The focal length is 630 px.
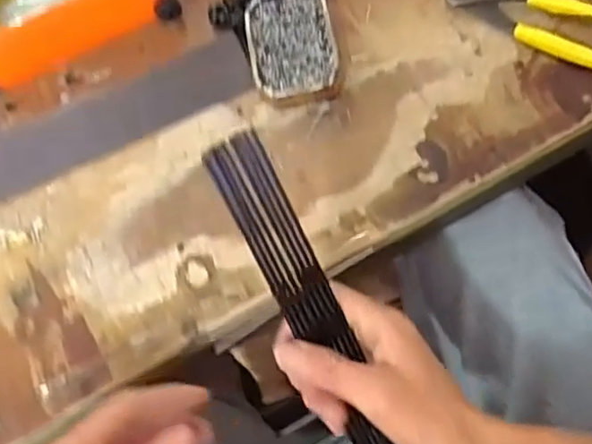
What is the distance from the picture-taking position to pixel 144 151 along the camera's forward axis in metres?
0.47

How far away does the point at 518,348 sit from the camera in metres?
0.43

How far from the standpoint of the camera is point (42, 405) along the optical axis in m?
0.42

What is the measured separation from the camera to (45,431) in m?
0.41

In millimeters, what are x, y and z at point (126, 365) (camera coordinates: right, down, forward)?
(-101, 89, 417)

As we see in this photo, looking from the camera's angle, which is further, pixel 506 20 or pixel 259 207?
pixel 506 20

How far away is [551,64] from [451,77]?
0.236 feet

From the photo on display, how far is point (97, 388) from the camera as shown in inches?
16.61

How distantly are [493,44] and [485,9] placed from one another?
30 millimetres

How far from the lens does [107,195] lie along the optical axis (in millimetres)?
465

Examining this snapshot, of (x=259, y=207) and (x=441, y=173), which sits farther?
(x=441, y=173)

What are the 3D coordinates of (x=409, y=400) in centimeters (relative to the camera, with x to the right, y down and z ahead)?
(6.2, 9.5, 33.4)

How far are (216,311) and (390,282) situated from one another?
0.15m

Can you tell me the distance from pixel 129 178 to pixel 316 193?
0.437 ft

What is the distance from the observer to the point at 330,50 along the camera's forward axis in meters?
0.45

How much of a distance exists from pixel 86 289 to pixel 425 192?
9.09 inches

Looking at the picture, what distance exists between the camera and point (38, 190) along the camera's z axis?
479mm

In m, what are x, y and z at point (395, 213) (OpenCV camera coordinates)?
(0.067, -0.006, 0.417)

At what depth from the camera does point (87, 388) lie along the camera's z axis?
42.2cm

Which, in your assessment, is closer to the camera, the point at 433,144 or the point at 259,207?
the point at 259,207

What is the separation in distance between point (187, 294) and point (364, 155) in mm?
150
